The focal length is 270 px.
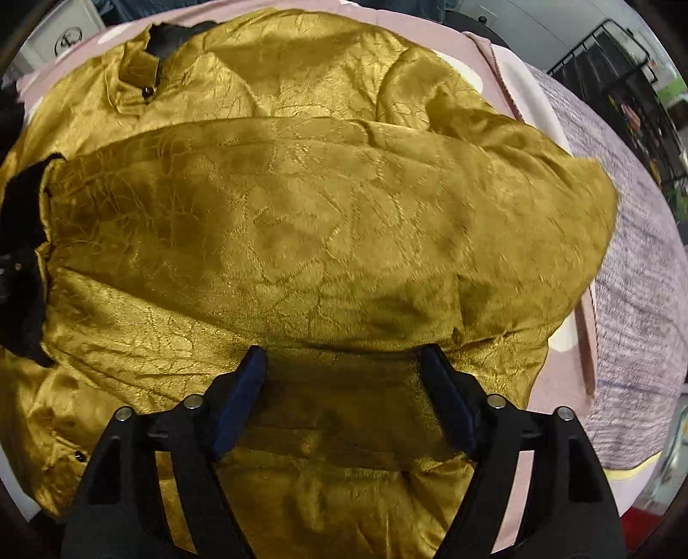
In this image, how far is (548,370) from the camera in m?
0.133

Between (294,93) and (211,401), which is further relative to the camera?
(294,93)

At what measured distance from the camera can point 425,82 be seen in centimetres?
12.3

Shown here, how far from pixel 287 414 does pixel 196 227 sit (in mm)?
96

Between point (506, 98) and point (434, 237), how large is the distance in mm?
176

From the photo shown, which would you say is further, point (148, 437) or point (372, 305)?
point (372, 305)

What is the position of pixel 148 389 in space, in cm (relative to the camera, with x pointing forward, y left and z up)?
(10.2, 10.3, -5.8)

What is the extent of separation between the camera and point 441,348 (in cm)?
11.5

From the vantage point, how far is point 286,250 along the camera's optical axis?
106 millimetres

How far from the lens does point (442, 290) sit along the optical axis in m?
0.109

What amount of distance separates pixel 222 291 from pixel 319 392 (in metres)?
0.062

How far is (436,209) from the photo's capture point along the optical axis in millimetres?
110

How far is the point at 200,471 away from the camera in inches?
1.88

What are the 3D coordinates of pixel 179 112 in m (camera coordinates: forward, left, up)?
(0.113, 0.099, 0.102)

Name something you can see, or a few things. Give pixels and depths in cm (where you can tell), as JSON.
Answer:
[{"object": "grey knitted blanket", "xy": [636, 275]}, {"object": "shiny gold patterned jacket", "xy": [323, 224], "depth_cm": 10.7}]

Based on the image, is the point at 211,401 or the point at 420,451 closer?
the point at 211,401

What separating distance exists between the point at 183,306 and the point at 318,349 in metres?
0.066

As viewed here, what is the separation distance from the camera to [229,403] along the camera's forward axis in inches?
2.94
